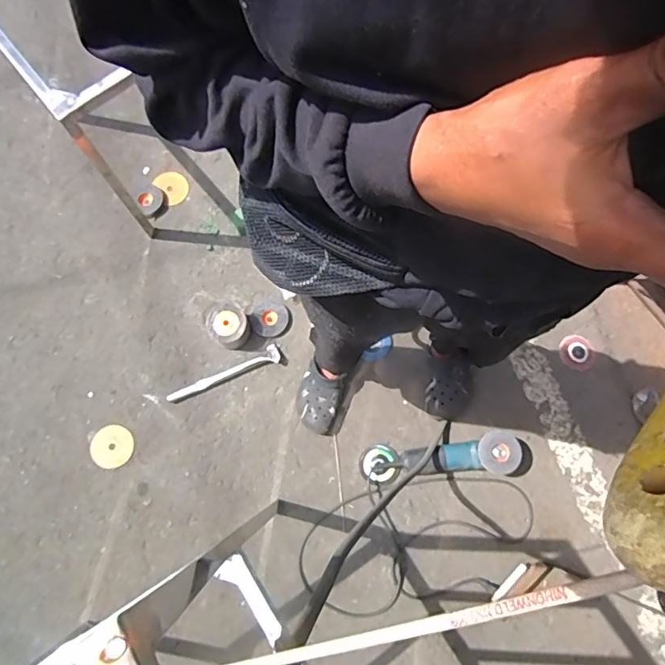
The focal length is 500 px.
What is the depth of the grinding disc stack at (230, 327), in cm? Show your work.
Endpoints: (227, 304), (227, 349)
Physical size ~ 11.4 cm
Apparent size = 349 - 304 = 45 px
Depth = focal length * physical size / apparent size = 500 * 11.4 / 45 = 126.7 cm
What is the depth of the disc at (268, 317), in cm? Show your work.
Endpoints: (249, 319), (291, 319)
Physical size ~ 11.2 cm
Apparent size = 291 - 249 = 42 px
Depth = focal length * physical size / apparent size = 500 * 11.2 / 42 = 133.3 cm
